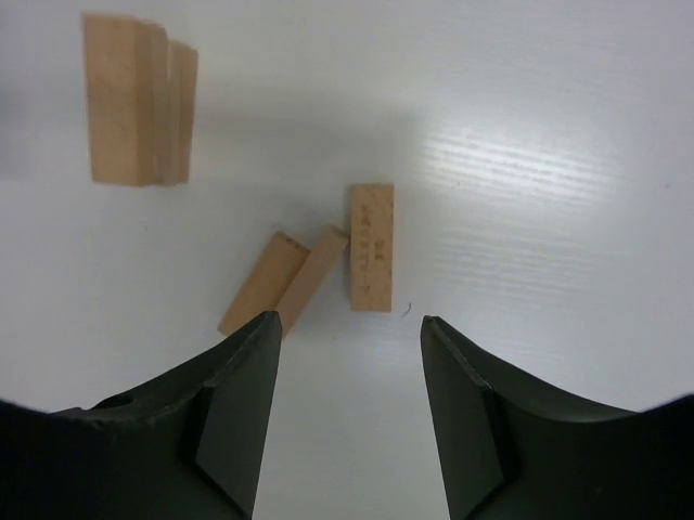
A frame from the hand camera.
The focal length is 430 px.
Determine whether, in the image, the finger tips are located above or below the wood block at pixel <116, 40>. below
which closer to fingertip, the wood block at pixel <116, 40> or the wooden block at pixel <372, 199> wooden block
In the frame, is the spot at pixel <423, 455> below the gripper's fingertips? yes
